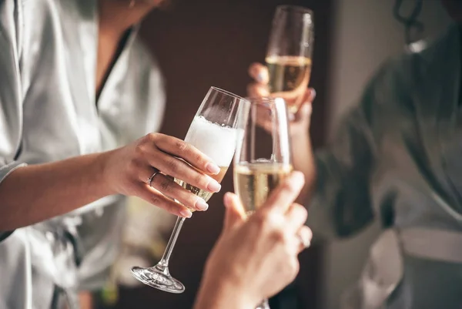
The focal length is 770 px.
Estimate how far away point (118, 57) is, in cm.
108.8
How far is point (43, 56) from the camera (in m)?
0.917
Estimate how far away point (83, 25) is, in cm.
99.6
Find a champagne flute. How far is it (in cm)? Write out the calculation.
Position in the image: (216, 147)
Edge pixels: (156, 287), (230, 93)
Size in pixels = √((230 - 156)² + (287 - 93)²) = 208 px
Actual size ≈ 22.0 cm
Depth = focal length × actual size / size in pixels = 770 × 22.0 / 208 = 81.4 cm
